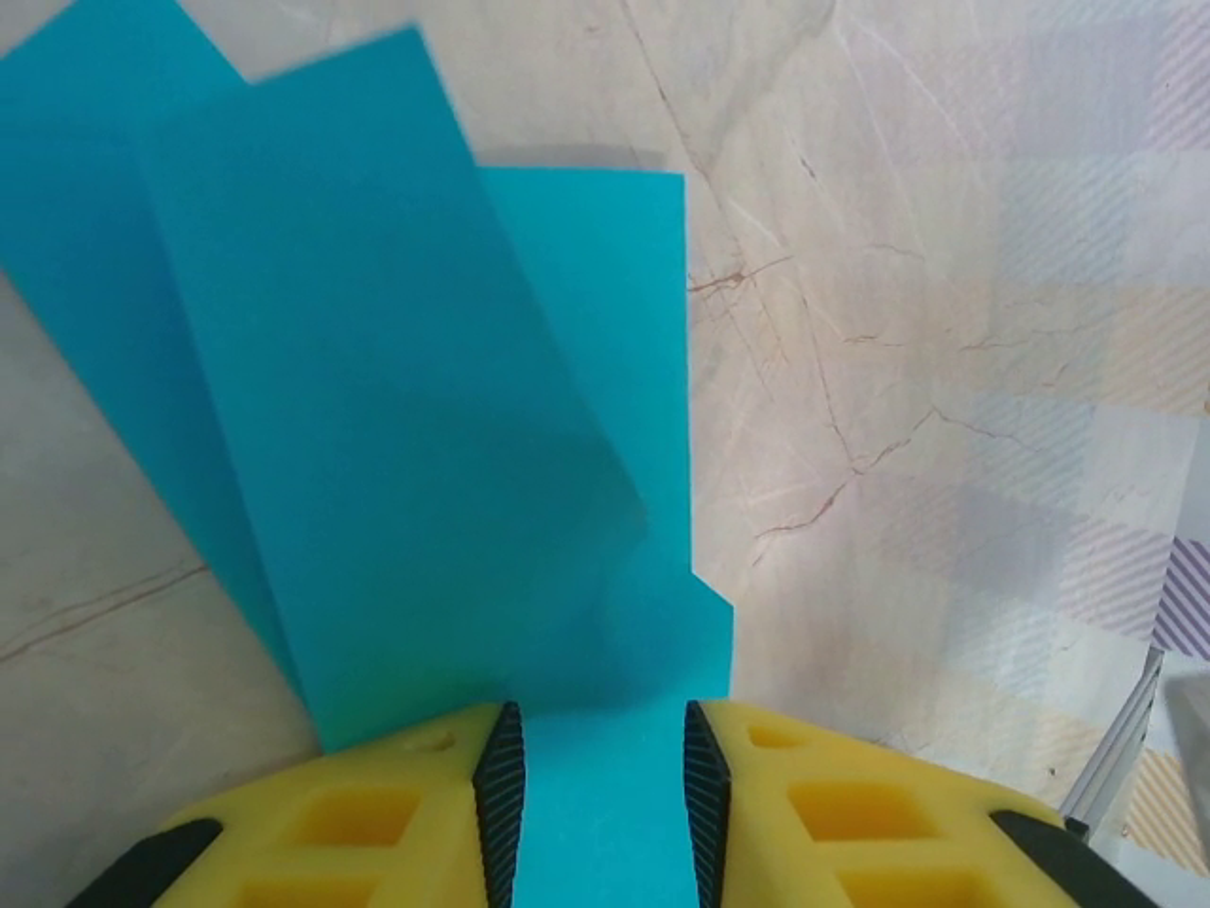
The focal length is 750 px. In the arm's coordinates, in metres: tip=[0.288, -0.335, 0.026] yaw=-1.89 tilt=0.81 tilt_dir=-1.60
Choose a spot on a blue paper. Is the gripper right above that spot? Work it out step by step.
Blue paper: pixel (110, 65)
Going straight down, the gripper lands at: (564, 716)
Error right in the image ≈ -0.042 m
Error up in the image ≈ 0.072 m
Image right, in the arm's axes = (cos(yaw), sin(yaw)) = (cos(-1.89), sin(-1.89)) = (-0.314, -0.949)
Image up, in the arm's axes = (-sin(yaw), cos(yaw)) = (0.949, -0.314)
Move = error right × image right + error up × image up = -0.042 × (-0.314, -0.949) + 0.072 × (0.949, -0.314) = (0.082, 0.017) m
New position = tip + move = (0.288, -0.335) + (0.082, 0.017) = (0.370, -0.318) m
Distance to move = √(0.082² + 0.017²) = 0.084 m
Lined up (within 0.02 m)? 0.084 ≥ 0.02, so no
